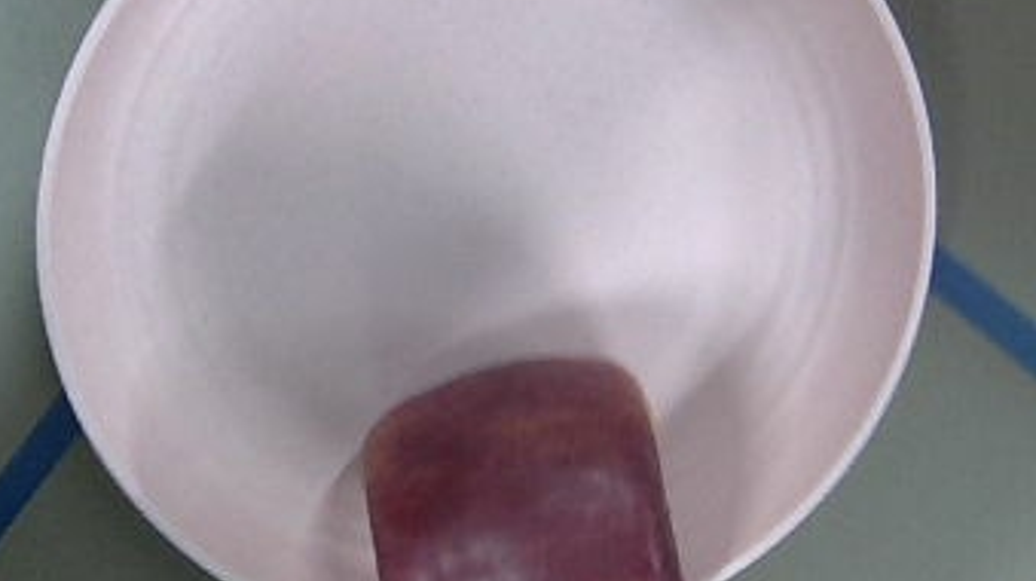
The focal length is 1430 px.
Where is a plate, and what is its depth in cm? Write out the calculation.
Position in the image: (496, 74)
Opposite edges: (41, 271), (927, 140)
Span in the image = sqrt((927 - 41)^2 + (271 - 140)^2) = 896 px
Real span ≈ 19.2 cm
Distance = focal length * real span / span in the image = 1430 * 19.2 / 896 = 30.6 cm
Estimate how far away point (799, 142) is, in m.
0.326
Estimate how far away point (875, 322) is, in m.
0.327
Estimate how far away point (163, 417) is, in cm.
33.4
